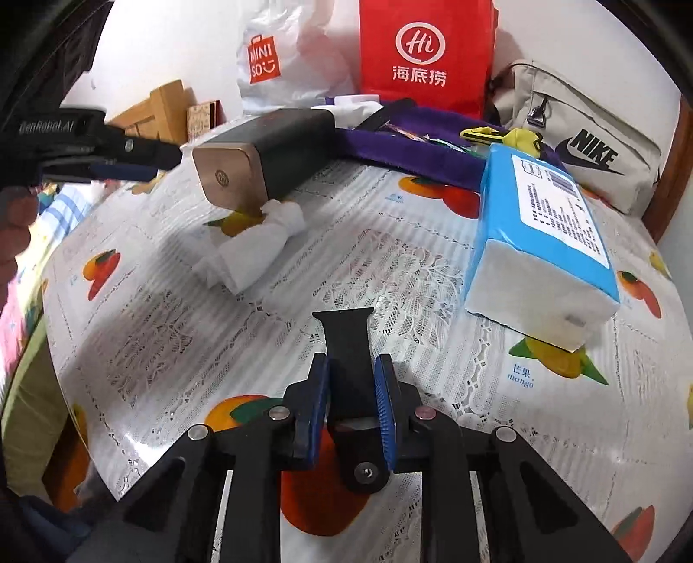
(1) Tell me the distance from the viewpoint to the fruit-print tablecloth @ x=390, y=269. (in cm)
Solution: Its depth is about 16.7 cm.
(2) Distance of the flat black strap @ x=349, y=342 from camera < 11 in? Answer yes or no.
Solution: Yes.
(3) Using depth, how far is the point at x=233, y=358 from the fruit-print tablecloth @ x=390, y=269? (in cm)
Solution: Best guess: 10.8 cm.
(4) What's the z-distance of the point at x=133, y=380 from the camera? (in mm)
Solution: It's roughly 113 mm from the lens.
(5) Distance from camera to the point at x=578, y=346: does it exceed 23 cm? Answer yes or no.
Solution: No.
